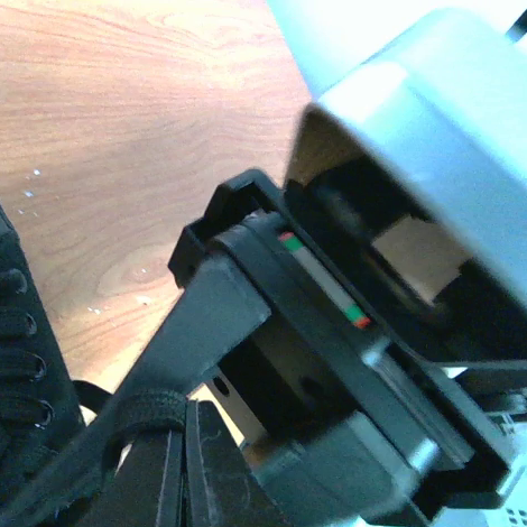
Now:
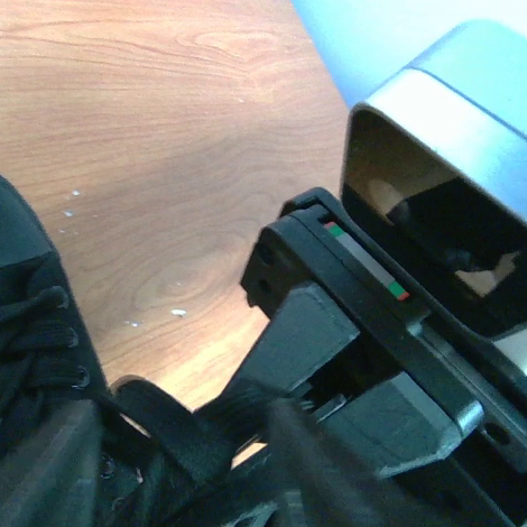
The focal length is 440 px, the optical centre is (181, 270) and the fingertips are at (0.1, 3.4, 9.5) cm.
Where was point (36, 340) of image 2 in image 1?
out of view
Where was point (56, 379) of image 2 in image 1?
[9, 371]
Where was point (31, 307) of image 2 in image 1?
out of view
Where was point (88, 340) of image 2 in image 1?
[47, 327]
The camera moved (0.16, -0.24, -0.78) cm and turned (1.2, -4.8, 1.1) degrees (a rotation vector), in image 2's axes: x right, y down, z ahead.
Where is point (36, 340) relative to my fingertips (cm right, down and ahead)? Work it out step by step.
Match in image 1: out of view, so can't triangulate
Estimated depth ≈ 16.0 cm
Right of the camera = (x - centre x) * depth / focal length = (36 - 181) * 16.0 / 440 = -5.3 cm
Down from the camera = (y - centre y) * depth / focal length = (340 - 270) * 16.0 / 440 = 2.5 cm
Offset = (right, down, depth) - fingertips = (-5.3, 2.5, 16.0) - (0.1, 3.4, 9.5) = (-5.4, -0.9, 6.5) cm
Between the fingers? no
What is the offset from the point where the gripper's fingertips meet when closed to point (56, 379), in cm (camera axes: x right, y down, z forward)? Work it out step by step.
Match in image 1: (9, 371)
Lens distortion: small
With the camera's turn undone = (9, 371) rotated by (-1.2, 4.8, -1.1) degrees = (51, 381)
Shift in x = 51 - 56 = -5 px, too small to triangulate
Estimated depth ≈ 15.8 cm
Right of the camera = (x - centre x) * depth / focal length = (56 - 181) * 15.8 / 440 = -4.5 cm
Down from the camera = (y - centre y) * depth / focal length = (379 - 270) * 15.8 / 440 = 3.9 cm
Offset = (right, down, depth) - fingertips = (-4.5, 3.9, 15.8) - (0.1, 3.4, 9.5) = (-4.6, 0.5, 6.3) cm
Between the fingers? no
